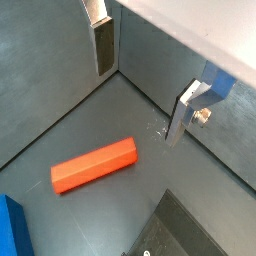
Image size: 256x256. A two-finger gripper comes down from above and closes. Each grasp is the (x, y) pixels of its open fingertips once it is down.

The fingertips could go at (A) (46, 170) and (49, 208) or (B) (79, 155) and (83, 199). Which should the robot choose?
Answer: B

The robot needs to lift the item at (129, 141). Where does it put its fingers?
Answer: [[87, 151], [100, 193]]

